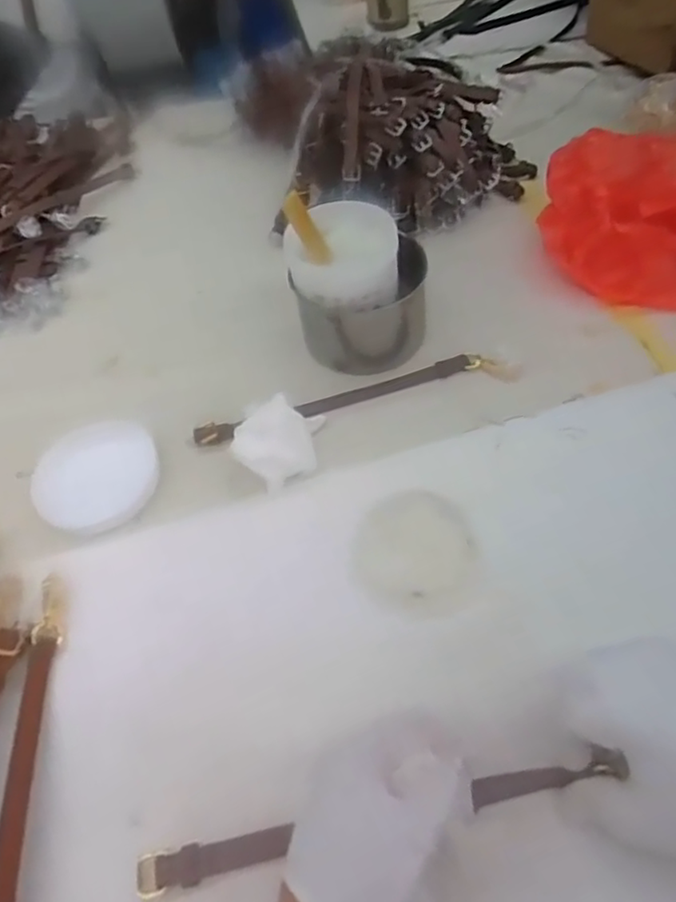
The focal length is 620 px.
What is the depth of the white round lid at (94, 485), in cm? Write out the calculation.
Opposite edges: (30, 478), (159, 478)
True size ≈ 11.9 cm
Size in pixels = 159 - 30 = 129 px
Depth = focal length * true size / size in pixels = 620 * 11.9 / 129 = 57.2 cm
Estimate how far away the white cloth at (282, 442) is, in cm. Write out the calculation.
Opposite edges: (323, 417), (263, 481)
True size ≈ 8.1 cm
Size in pixels = sqrt((323 - 263)^2 + (481 - 417)^2) = 88 px
Depth = focal length * true size / size in pixels = 620 * 8.1 / 88 = 57.1 cm
